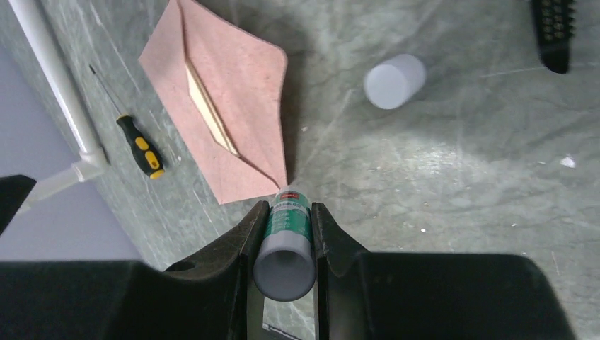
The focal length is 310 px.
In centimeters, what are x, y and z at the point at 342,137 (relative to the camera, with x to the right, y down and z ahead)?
(2.2, -1.9, 18.6)

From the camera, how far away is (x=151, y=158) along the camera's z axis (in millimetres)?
364

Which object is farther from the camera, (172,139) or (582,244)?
(172,139)

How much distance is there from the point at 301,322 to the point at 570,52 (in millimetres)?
344

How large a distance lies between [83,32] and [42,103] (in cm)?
46.0

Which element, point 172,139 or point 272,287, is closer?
point 272,287

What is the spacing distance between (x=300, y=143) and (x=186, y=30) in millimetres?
123

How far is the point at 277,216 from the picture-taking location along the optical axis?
0.120m

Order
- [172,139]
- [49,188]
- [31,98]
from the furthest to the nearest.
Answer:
[31,98] → [49,188] → [172,139]

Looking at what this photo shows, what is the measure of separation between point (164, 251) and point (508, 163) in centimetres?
61.2

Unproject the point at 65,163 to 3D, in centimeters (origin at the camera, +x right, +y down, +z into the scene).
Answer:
(-55.4, -1.2, 70.1)

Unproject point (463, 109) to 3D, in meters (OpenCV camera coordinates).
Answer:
(0.070, -0.026, 0.136)

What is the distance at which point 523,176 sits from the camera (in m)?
0.133

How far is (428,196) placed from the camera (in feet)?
0.553

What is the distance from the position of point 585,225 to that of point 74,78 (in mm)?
580

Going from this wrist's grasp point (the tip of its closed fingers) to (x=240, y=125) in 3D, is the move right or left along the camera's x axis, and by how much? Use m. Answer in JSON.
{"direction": "left", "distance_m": 0.045}

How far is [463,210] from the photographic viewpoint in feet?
0.522

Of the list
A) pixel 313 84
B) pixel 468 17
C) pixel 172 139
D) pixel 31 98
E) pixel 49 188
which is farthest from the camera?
pixel 31 98

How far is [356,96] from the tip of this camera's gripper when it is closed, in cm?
6.9

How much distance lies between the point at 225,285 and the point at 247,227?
44 mm

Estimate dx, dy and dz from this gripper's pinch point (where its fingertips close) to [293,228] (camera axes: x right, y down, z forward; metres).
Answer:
(0.002, 0.002, -0.042)

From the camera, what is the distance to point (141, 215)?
1.903 ft

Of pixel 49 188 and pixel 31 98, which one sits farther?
pixel 31 98

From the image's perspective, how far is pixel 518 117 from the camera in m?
0.124

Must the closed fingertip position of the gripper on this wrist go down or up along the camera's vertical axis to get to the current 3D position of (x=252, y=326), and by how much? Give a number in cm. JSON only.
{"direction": "down", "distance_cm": 2.9}

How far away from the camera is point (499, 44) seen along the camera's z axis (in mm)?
117

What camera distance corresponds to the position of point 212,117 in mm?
258
